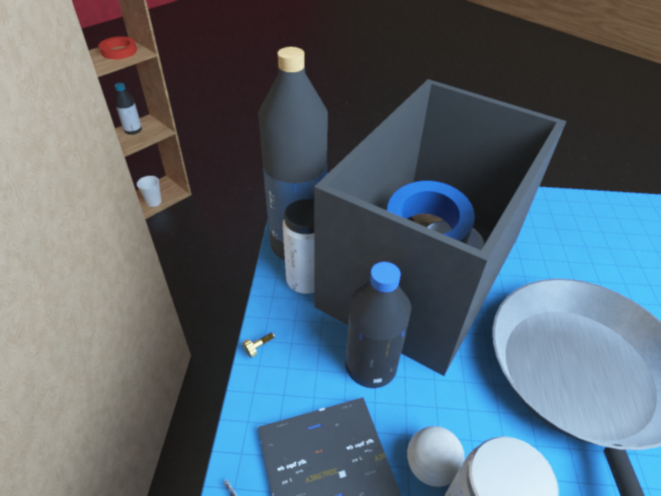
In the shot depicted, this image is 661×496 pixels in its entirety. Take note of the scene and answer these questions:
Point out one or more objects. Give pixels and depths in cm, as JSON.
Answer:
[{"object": "jar", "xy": [299, 245], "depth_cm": 64.5}, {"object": "bottle", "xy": [377, 328], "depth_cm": 52.8}, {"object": "bolt", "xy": [256, 344], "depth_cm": 64.1}, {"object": "ball", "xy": [435, 455], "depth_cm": 50.6}]

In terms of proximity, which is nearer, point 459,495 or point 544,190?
point 459,495

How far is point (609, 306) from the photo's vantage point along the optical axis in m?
0.68

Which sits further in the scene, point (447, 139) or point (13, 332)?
point (447, 139)

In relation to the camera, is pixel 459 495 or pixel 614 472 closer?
pixel 459 495

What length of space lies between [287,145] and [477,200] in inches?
13.71

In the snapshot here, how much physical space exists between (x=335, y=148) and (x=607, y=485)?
182.2cm

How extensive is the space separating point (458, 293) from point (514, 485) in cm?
18.9

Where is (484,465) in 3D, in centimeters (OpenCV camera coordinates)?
(13.1, 18.5, 42.0)

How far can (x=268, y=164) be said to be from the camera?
650 mm

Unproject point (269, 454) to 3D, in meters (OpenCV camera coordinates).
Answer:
(-0.068, 0.230, 0.550)

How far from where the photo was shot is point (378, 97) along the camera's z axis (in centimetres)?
252.2

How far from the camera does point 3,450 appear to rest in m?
0.66

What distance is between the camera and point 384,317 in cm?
52.4

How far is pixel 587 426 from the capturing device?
0.59 m

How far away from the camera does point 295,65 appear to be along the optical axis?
0.57 metres

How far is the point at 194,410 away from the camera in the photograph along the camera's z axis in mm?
1336

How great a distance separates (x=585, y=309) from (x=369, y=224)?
37.3 centimetres
